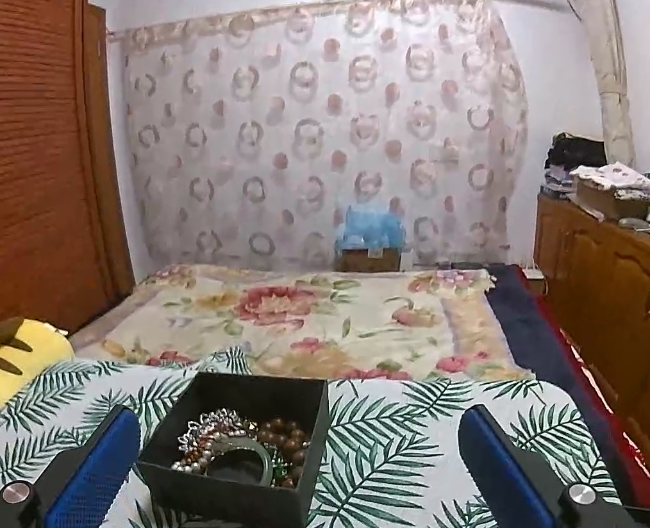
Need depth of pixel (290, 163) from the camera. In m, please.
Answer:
around 2.146 m
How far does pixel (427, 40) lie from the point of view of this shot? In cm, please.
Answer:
around 186.1 cm
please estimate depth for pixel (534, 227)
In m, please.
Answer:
around 2.104 m
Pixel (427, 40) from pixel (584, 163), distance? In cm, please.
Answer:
around 104.7 cm
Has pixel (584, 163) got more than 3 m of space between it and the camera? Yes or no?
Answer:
no
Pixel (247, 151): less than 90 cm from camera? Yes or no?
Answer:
no
